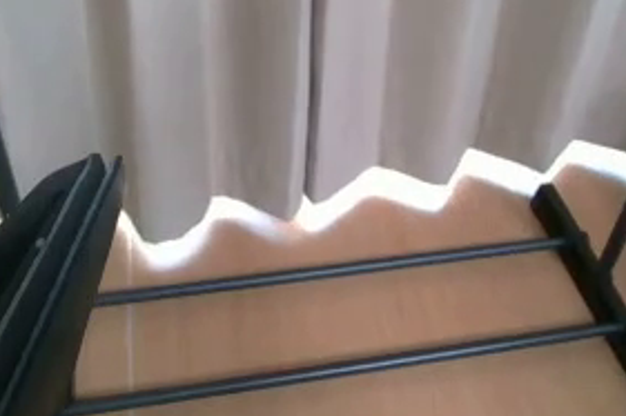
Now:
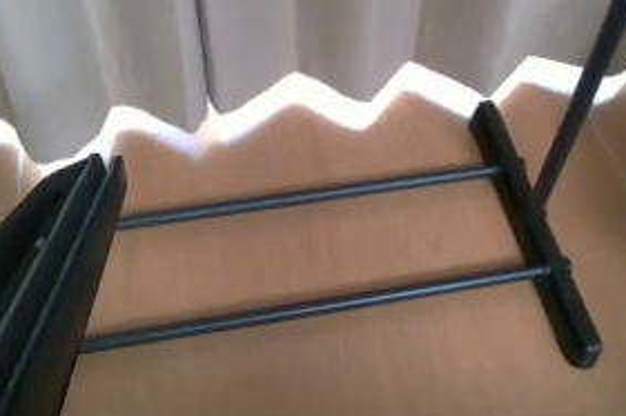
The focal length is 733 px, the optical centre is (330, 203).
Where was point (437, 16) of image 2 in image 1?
[499, 106]
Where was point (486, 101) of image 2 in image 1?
[546, 182]
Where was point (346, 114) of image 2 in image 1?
[421, 200]
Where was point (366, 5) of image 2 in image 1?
[448, 95]
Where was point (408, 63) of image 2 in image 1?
[470, 149]
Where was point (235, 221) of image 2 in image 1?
[328, 285]
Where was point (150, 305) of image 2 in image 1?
[258, 358]
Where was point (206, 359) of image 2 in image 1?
[314, 405]
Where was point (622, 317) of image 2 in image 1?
out of view
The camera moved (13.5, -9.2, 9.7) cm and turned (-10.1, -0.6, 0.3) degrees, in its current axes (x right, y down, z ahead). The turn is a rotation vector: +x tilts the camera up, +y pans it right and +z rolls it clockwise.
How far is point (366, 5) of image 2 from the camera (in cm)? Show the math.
Match in image 1: (448, 95)
Lens distortion: small
Corrected for the turn = (448, 95) rotated by (10.1, 0.6, -0.3) degrees = (460, -43)
Disparity in x = 460 - 366 = 94 px
Pixels from centre = 460 - 330 = 130 px
Depth = (focal length * move right - pixels from centre * move ahead) / disparity = (733 * 13.5 - 130 * 9.7) / 94 = (9895.5 - 1261) / 94 = 8634.5 / 94 = 91.9 cm
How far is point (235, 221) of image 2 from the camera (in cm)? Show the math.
Match in image 1: (328, 285)
Lens distortion: small
Corrected for the turn = (328, 285) rotated by (10.1, 0.6, -0.3) degrees = (336, 155)
Disparity in x = 336 - 235 = 101 px
Pixels from centre = 336 - 330 = 6 px
Depth = (focal length * move right - pixels from centre * move ahead) / disparity = (733 * 13.5 - 6 * 9.7) / 101 = (9895.5 - 58.2) / 101 = 9837.3 / 101 = 97.4 cm
